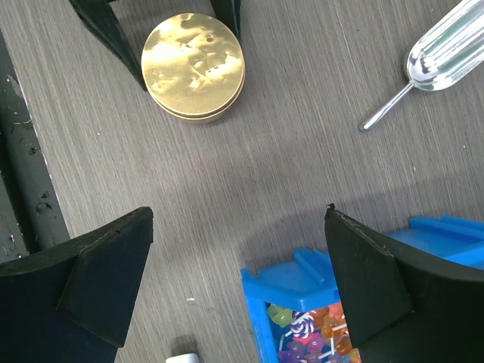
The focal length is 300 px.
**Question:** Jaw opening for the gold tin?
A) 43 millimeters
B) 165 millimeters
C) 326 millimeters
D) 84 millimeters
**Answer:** D)

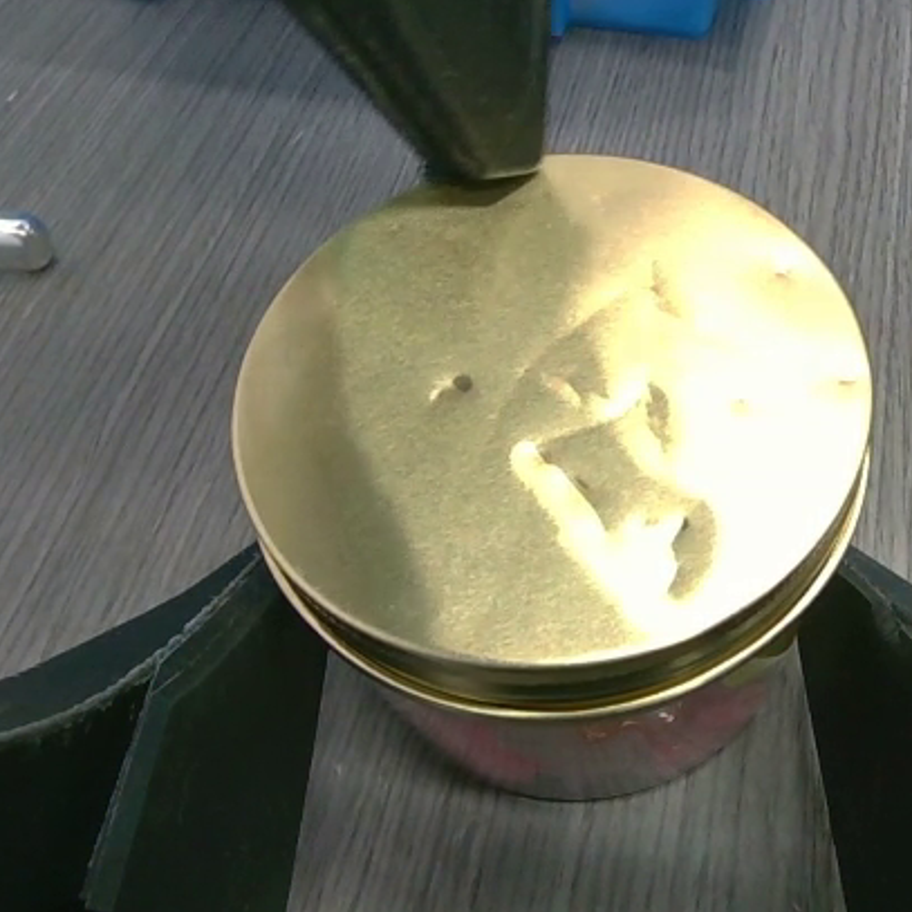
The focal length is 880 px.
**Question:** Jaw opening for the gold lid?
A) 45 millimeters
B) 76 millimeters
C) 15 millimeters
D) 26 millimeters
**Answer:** B)

